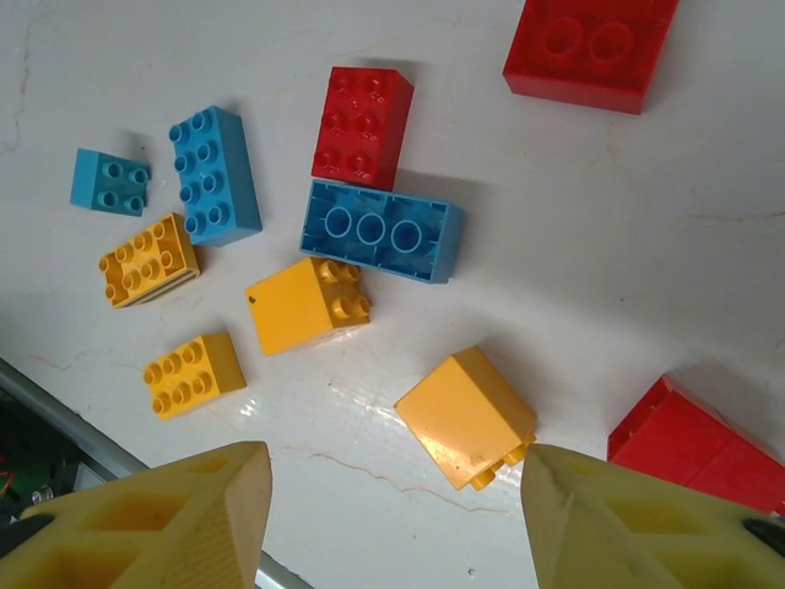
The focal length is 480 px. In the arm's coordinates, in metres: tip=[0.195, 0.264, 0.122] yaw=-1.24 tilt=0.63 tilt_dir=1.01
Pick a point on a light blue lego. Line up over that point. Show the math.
Light blue lego: pixel (111, 184)
Where the gripper would land: (495, 393)
Gap right in the picture ≈ -0.215 m
Gap up in the picture ≈ 0.096 m
Picture right, in the arm's axes = (cos(yaw), sin(yaw)) = (cos(-1.24), sin(-1.24)) = (0.325, -0.946)
Picture up, in the arm's axes = (-sin(yaw), cos(yaw)) = (0.946, 0.325)
Move = gap right × picture right + gap up × picture up = -0.215 × (0.325, -0.946) + 0.096 × (0.946, 0.325) = (0.021, 0.235) m
New position = tip + move = (0.195, 0.264) + (0.021, 0.235) = (0.216, 0.499) m
Distance to move = √(0.021² + 0.235²) = 0.236 m
Lined up to begin with (within 0.02 m)? 0.236 ≥ 0.02, so no
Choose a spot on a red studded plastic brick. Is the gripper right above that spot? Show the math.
Red studded plastic brick: pixel (369, 101)
Where the gripper would land: (495, 393)
Gap right in the picture ≈ -0.054 m
Gap up in the picture ≈ 0.115 m
Picture right, in the arm's axes = (cos(yaw), sin(yaw)) = (cos(-1.24), sin(-1.24)) = (0.325, -0.946)
Picture up, in the arm's axes = (-sin(yaw), cos(yaw)) = (0.946, 0.325)
Move = gap right × picture right + gap up × picture up = -0.054 × (0.325, -0.946) + 0.115 × (0.946, 0.325) = (0.091, 0.088) m
New position = tip + move = (0.195, 0.264) + (0.091, 0.088) = (0.286, 0.352) m
Distance to move = √(0.091² + 0.088²) = 0.127 m
Lined up (within 0.02 m)? 0.127 ≥ 0.02, so no
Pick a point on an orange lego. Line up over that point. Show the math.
Orange lego: pixel (464, 411)
Where the gripper would land: (495, 393)
Gap right in the picture ≈ -0.010 m
Gap up in the picture ≈ -0.006 m
Picture right, in the arm's axes = (cos(yaw), sin(yaw)) = (cos(-1.24), sin(-1.24)) = (0.325, -0.946)
Picture up, in the arm's axes = (-sin(yaw), cos(yaw)) = (0.946, 0.325)
Move = gap right × picture right + gap up × picture up = -0.010 × (0.325, -0.946) + (-0.006) × (0.946, 0.325) = (-0.009, 0.008) m
New position = tip + move = (0.195, 0.264) + (-0.009, 0.008) = (0.186, 0.272) m
Distance to move = √((-0.009)² + 0.008²) = 0.012 m
Lined up to begin with (within 0.02 m)? 0.012 < 0.02, so yes
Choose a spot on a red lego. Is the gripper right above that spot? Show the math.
Red lego: pixel (579, 52)
Where the gripper would land: (495, 393)
Gap right in the picture ≈ 0.028 m
Gap up in the picture ≈ 0.117 m
Picture right, in the arm's axes = (cos(yaw), sin(yaw)) = (cos(-1.24), sin(-1.24)) = (0.325, -0.946)
Picture up, in the arm's axes = (-sin(yaw), cos(yaw)) = (0.946, 0.325)
Move = gap right × picture right + gap up × picture up = 0.028 × (0.325, -0.946) + 0.117 × (0.946, 0.325) = (0.120, 0.012) m
New position = tip + move = (0.195, 0.264) + (0.120, 0.012) = (0.315, 0.276) m
Distance to move = √(0.120² + 0.012²) = 0.121 m
Lined up (within 0.02 m)? 0.121 ≥ 0.02, so no
